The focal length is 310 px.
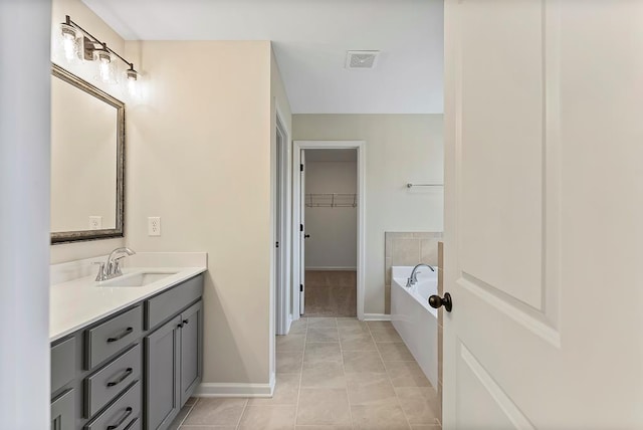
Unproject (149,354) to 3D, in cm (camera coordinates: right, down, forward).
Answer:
(-82, 66, 147)

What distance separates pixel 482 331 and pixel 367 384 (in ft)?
5.75

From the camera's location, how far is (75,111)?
1.69 m

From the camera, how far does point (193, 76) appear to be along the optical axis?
2104 mm

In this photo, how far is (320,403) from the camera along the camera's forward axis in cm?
199

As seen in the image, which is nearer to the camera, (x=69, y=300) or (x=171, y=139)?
(x=69, y=300)

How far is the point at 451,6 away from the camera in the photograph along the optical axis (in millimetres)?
943

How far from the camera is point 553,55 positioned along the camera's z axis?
20.1 inches

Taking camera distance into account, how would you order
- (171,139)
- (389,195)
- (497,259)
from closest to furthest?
(497,259) → (171,139) → (389,195)

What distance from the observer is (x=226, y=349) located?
2076mm

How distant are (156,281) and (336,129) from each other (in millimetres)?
2565

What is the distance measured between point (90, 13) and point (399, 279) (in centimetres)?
335

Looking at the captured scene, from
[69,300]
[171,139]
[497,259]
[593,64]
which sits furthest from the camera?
[171,139]

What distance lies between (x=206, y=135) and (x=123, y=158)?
0.56 metres

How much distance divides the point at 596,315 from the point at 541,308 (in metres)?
0.11

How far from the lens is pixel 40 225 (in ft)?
1.61

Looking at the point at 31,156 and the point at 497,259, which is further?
the point at 497,259

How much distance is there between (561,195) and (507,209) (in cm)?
15

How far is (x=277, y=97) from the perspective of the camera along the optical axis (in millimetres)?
2492

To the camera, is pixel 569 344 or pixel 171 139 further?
pixel 171 139

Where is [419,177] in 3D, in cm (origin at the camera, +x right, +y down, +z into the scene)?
(114, -44, 363)

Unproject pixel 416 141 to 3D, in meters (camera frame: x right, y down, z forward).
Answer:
(1.11, -0.86, 3.63)

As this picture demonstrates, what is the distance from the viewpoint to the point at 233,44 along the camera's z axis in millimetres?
2094
